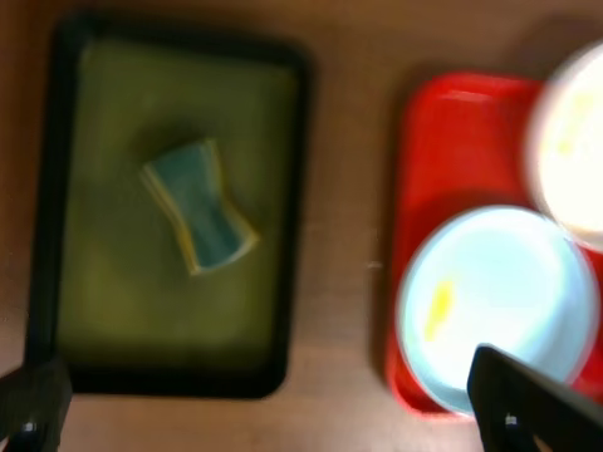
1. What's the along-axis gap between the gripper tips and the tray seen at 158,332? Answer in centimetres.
19.3 centimetres.
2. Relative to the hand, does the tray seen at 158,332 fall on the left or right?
Left.
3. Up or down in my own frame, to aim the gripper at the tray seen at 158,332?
Down.
